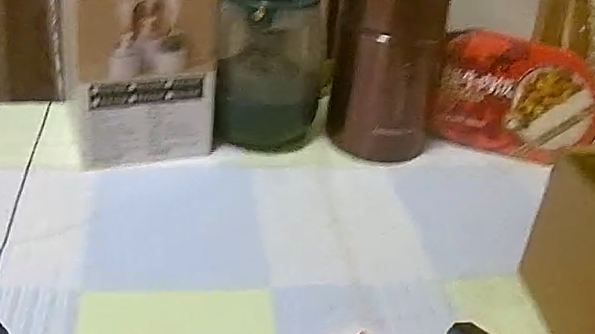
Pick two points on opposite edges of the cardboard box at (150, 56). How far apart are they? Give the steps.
Real size ≈ 13.8 cm
Endpoints: (63, 60), (215, 54)
Apparent size = sqrt((215 - 63)^2 + (60 - 54)^2) = 152 px
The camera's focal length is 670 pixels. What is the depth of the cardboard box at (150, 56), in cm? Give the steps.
Distance = focal length * real size / apparent size = 670 * 13.8 / 152 = 60.8 cm
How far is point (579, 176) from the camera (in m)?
0.435
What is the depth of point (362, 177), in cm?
65.1
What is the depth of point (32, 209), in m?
0.573
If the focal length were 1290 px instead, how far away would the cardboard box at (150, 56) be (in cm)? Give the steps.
Distance = focal length * real size / apparent size = 1290 * 13.8 / 152 = 117.1 cm
